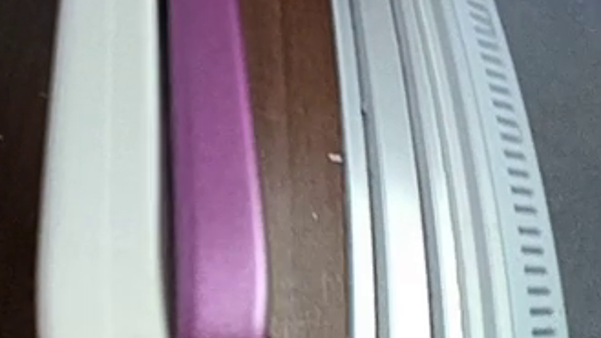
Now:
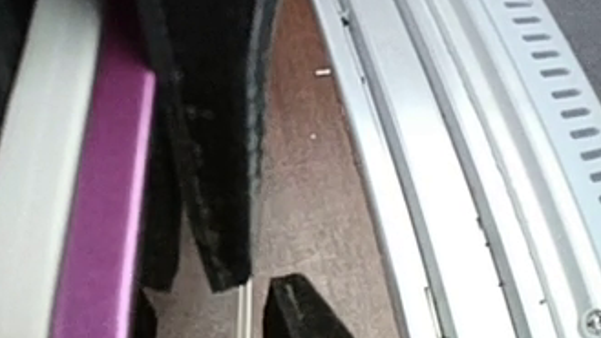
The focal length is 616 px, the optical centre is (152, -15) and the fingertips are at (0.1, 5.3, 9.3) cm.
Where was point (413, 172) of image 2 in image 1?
[388, 270]
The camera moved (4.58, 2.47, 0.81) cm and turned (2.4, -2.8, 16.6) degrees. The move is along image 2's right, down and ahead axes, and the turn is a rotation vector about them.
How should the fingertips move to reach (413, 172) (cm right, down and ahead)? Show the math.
Match in image 1: (388, 270)
Lens distortion: too large to triangulate
Estimated depth ≈ 21.7 cm
Right of the camera ≈ 10.1 cm
Down from the camera ≈ 7.2 cm
From the fingertips = (right, down, depth) − fingertips = (10.1, 7.2, 21.7) − (0.1, 5.3, 9.3) = (10.0, 1.9, 12.4) cm
Between the fingers? no
